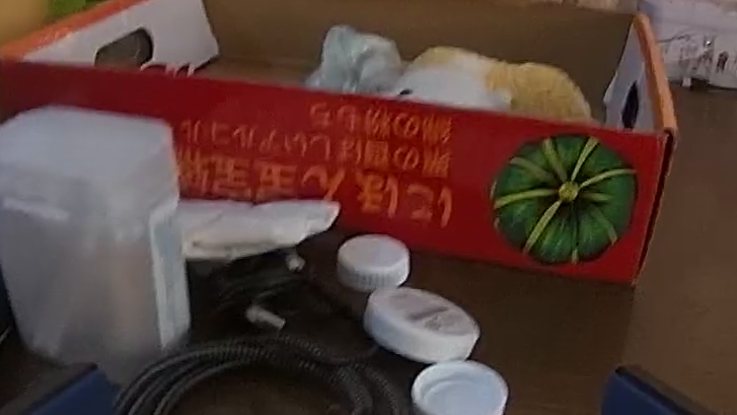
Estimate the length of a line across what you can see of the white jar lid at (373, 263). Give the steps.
Actual size ≈ 3.0 cm
Endpoints: (337, 263), (410, 263)
Apparent size = 410 - 337 = 73 px
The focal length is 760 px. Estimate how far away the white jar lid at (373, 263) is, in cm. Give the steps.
Depth = focal length * actual size / apparent size = 760 * 3.0 / 73 = 31.2 cm
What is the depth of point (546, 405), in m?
0.25
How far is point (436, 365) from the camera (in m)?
0.25
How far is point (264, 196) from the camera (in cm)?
34.6
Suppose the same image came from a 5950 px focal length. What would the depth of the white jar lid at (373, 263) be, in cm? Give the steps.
Depth = focal length * actual size / apparent size = 5950 * 3.0 / 73 = 244.5 cm
